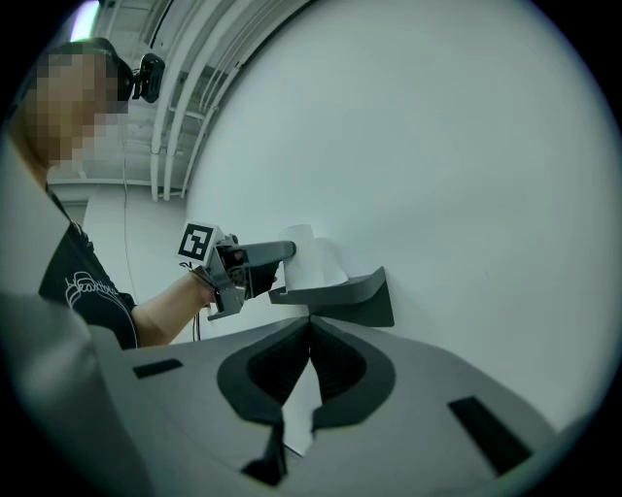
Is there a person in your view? Yes, a person is on the left side of the view.
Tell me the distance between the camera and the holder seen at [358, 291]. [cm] 13.6
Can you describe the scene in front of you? A person on the left, wearing a dark top and something on their head with a camera-like device, is using a hand-held gripper device near a grey holder by a plain pale wall. Something white and paper-like is at the holder, and pipes run along the ceiling. My own gripper is at the bottom of the view.
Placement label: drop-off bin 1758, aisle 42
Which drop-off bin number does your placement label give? Bin 1758
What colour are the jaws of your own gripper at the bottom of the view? Black
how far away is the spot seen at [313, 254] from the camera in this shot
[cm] 22.9
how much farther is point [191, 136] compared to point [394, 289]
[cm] 100.7
